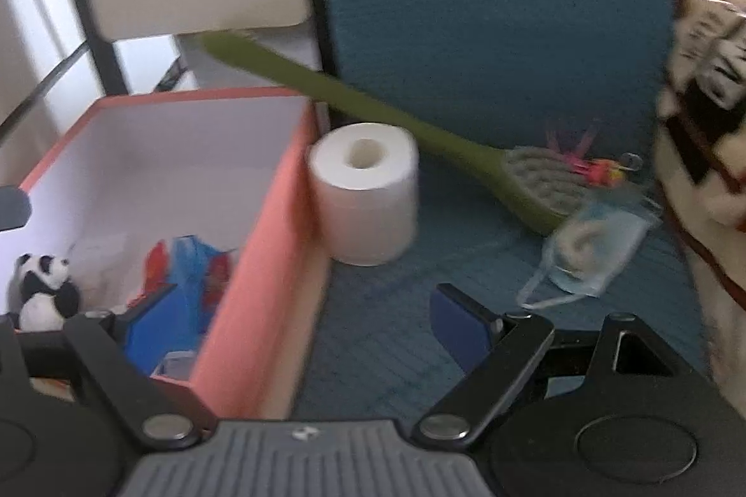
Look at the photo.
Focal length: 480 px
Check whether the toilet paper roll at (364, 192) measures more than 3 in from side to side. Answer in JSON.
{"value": true}
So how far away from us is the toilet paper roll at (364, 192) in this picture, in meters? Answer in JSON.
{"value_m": 0.39}
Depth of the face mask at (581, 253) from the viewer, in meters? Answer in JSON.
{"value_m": 0.38}
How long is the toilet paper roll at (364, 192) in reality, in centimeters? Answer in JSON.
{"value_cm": 14}
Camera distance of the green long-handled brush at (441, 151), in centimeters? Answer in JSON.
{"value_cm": 45}
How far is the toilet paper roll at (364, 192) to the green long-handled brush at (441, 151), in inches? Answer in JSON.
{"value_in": 4}
